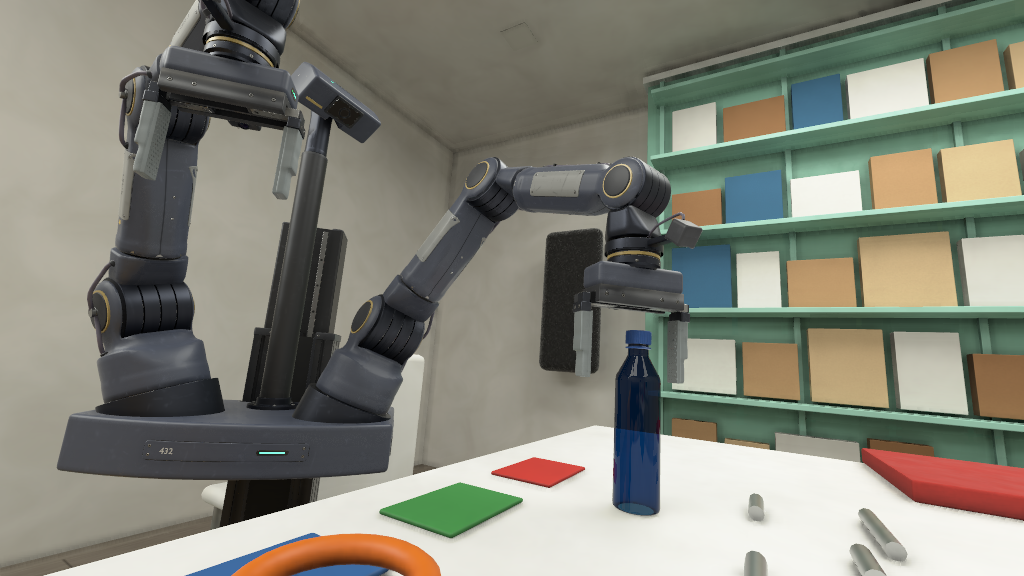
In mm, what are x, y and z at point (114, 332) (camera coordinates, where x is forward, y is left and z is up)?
(651, 622, -70)

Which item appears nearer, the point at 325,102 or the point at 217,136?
the point at 325,102

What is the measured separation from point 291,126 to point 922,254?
8.901 feet

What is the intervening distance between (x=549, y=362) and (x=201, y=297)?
84.07 inches

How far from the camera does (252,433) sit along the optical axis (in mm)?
625

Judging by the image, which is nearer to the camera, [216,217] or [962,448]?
[962,448]

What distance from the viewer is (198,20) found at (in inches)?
18.91

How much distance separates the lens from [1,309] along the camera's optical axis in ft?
5.462

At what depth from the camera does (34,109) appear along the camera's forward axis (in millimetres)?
1758

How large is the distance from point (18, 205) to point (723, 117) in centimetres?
355.1

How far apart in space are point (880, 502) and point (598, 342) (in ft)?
7.516

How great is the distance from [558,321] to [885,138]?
2.098 metres

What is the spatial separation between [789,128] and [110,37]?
3.568 m

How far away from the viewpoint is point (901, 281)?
2027 mm

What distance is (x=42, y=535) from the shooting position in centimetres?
174.1

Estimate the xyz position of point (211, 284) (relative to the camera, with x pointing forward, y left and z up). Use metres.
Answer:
(2.312, 1.671, 0.019)

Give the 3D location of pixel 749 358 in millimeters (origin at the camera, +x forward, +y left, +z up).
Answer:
(2277, -1301, -386)

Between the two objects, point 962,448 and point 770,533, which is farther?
point 962,448

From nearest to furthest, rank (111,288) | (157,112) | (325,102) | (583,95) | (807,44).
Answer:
(157,112), (111,288), (325,102), (807,44), (583,95)

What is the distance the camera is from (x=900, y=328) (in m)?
2.035

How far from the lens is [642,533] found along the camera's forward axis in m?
0.401

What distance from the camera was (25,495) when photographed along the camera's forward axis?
1.704 m

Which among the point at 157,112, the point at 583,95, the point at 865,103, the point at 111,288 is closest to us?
the point at 157,112
